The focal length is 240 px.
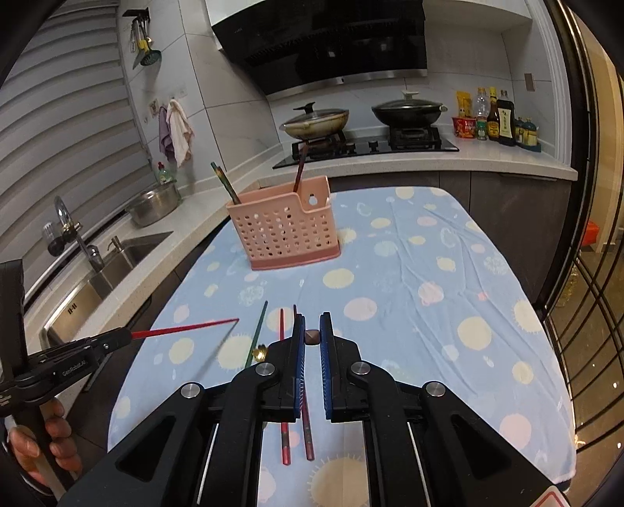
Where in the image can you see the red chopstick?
[187, 327]

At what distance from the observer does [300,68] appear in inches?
36.35

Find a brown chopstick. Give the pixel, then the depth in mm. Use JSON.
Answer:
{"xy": [312, 337], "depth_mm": 117}

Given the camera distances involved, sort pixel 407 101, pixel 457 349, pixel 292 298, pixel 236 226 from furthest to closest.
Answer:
1. pixel 407 101
2. pixel 236 226
3. pixel 292 298
4. pixel 457 349

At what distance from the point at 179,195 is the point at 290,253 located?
0.90 m

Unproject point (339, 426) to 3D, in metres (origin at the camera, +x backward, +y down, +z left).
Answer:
(-0.213, 0.175, -0.028)

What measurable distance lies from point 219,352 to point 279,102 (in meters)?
1.36

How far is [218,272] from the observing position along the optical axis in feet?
1.65

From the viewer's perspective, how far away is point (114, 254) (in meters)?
0.72

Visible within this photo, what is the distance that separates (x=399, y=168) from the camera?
0.72 m

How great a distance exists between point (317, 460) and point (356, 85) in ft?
4.68

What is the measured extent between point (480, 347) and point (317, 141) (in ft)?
3.42

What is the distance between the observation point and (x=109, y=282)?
2.231ft

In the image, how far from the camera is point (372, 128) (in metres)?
1.14

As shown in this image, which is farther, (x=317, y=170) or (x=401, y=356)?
(x=317, y=170)

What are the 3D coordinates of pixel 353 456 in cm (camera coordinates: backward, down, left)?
(-18.1, 19.4, -4.0)

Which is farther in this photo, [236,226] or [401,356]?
[236,226]

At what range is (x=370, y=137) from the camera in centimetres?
109.6

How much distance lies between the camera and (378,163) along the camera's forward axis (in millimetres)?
732
